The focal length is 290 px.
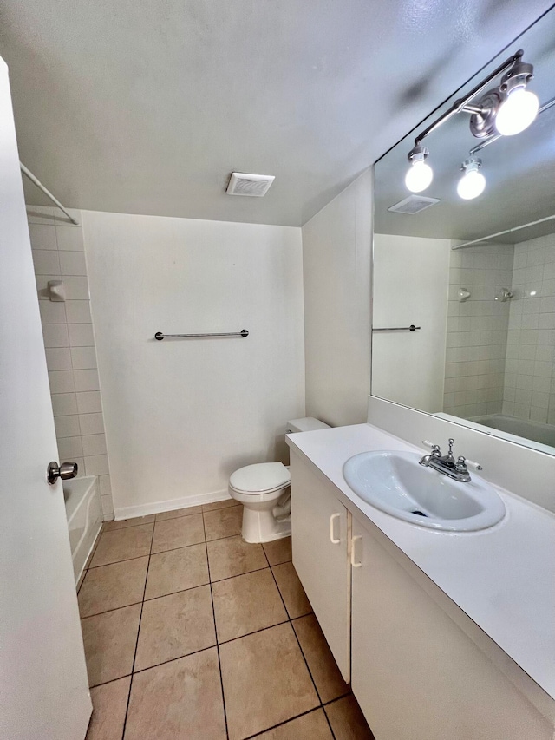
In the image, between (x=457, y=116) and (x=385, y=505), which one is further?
(x=457, y=116)

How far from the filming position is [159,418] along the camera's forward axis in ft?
6.84

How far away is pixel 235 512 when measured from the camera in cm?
214

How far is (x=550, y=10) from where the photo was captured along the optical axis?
73cm

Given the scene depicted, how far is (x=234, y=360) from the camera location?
2.20m

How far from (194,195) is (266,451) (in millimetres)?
1869

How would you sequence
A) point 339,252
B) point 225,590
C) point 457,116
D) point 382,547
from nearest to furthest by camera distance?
point 382,547, point 457,116, point 225,590, point 339,252

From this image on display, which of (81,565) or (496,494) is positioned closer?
(496,494)

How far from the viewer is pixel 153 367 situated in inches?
80.4

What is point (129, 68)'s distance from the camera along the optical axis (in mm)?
877

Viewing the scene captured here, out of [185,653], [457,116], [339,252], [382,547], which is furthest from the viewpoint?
[339,252]

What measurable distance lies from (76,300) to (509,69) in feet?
7.42

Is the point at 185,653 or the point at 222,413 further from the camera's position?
the point at 222,413

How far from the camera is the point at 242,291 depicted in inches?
84.7

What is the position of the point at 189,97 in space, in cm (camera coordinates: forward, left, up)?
(99, 30, 94)

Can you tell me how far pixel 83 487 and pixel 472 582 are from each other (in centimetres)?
214

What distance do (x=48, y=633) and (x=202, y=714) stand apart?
68cm

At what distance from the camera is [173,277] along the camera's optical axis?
2002 millimetres

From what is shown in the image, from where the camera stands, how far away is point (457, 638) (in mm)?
542

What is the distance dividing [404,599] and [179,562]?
146 cm

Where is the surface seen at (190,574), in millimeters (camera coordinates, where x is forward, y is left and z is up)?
(1592, 485, -1139)

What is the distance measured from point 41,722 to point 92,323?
1.80 meters

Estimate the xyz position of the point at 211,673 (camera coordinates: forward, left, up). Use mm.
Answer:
(1127, 261, -1196)
